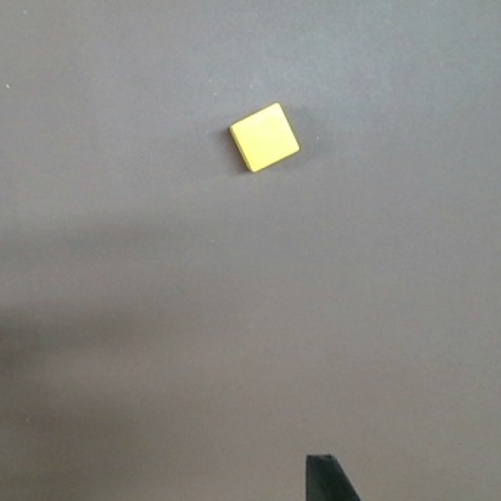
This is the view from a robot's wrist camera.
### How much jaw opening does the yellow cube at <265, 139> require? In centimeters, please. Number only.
5.1

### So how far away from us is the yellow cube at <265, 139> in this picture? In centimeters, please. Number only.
55.0

